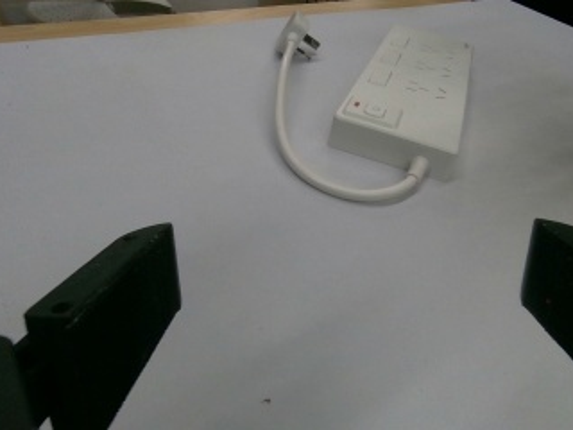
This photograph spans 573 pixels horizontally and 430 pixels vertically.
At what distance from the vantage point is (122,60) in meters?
0.339

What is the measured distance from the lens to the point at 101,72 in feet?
1.053

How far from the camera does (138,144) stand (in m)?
0.259

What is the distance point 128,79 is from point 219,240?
0.189 metres

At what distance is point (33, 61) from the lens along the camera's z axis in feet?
1.059

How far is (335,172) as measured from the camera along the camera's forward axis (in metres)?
0.255

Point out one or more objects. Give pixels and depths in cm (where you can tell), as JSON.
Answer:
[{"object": "cord", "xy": [317, 178]}, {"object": "strip", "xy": [405, 94], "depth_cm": 29.0}]

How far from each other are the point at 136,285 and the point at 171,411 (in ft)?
0.298

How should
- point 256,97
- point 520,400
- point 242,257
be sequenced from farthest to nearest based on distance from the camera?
point 256,97, point 242,257, point 520,400

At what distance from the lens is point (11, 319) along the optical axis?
0.548ft

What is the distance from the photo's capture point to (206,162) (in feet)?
0.827

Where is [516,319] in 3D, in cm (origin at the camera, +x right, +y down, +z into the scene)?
(11.4, 5.2, 18.5)

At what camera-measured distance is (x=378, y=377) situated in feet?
0.527

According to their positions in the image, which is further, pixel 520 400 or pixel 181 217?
pixel 181 217

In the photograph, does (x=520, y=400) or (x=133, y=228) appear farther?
(x=133, y=228)

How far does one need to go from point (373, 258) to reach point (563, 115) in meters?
0.277

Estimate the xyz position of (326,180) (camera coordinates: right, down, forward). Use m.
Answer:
(0.025, -0.022, 0.239)

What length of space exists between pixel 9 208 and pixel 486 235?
26.6 cm
